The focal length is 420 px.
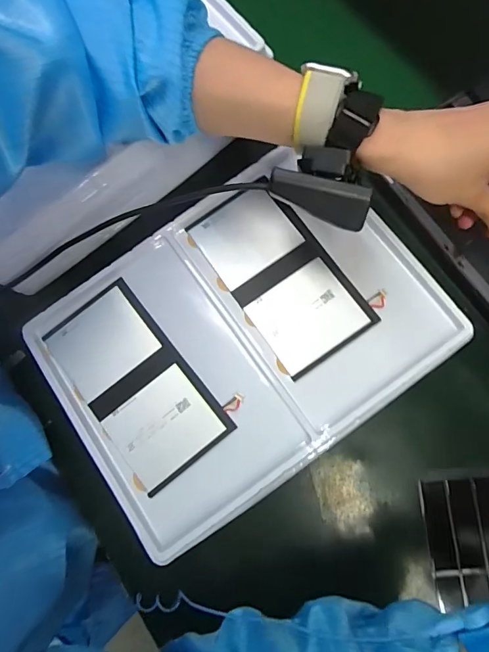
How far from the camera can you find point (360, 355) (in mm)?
356

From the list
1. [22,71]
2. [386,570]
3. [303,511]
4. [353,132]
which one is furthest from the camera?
[303,511]

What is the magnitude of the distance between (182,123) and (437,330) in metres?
0.260

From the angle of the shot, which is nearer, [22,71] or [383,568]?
[22,71]

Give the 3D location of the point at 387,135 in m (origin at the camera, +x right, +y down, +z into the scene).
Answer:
(0.093, -0.124, 0.272)

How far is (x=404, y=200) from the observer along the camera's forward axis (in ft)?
1.290

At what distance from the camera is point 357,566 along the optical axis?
1.134 ft

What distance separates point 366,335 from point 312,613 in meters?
0.209

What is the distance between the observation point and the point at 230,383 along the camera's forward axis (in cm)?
36.8

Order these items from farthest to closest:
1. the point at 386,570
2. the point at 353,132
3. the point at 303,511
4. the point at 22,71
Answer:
the point at 303,511, the point at 386,570, the point at 353,132, the point at 22,71

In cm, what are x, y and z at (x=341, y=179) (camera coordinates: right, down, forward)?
(6.5, -9.9, 28.0)

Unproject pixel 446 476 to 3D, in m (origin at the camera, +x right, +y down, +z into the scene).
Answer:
(0.172, 0.128, 0.355)

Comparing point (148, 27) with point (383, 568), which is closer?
point (148, 27)

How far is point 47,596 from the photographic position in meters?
0.302

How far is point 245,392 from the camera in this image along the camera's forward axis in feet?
1.190

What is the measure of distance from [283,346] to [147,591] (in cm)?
23.8

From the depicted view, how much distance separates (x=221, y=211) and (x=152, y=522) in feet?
0.922

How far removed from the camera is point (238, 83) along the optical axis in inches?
11.03

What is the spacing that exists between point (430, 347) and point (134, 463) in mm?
269

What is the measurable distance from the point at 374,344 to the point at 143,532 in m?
0.248

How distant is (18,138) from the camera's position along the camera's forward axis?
10.59 inches

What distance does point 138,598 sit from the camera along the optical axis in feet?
1.155
